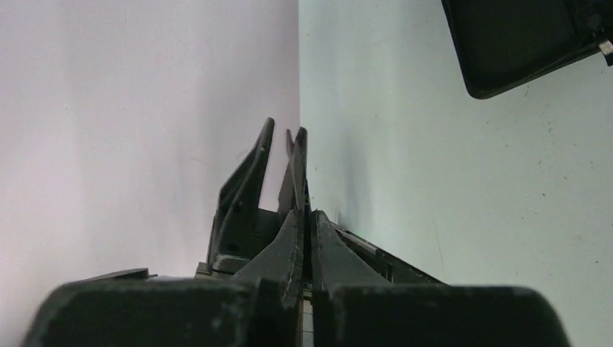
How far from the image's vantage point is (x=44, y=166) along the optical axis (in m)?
0.666

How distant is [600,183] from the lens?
266 millimetres

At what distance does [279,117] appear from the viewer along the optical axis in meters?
0.840

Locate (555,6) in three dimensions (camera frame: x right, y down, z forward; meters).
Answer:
(0.193, -0.130, 0.273)

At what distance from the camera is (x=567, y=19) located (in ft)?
0.877

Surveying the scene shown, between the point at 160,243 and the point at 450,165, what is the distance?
62.8cm

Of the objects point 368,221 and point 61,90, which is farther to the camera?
point 61,90

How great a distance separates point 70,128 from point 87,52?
0.475ft

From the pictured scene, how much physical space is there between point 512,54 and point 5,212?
83.0 centimetres

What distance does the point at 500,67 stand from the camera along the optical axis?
1.063ft

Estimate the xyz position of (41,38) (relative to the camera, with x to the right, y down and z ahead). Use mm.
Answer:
(-470, -239, 634)

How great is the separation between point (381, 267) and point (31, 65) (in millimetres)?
694

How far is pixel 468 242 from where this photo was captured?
38.9 centimetres

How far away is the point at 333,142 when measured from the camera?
2.139 ft

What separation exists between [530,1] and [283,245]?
31.2 cm

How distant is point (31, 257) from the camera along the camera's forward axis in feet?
2.234

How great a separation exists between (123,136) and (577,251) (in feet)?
2.424

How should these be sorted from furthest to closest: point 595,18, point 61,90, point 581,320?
1. point 61,90
2. point 581,320
3. point 595,18

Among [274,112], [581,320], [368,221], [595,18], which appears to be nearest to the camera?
[595,18]

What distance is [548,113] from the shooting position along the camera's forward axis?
298mm

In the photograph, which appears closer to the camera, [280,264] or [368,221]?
[280,264]

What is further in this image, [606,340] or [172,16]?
[172,16]

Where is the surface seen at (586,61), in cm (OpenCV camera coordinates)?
(21.5, -8.6, 26.9)
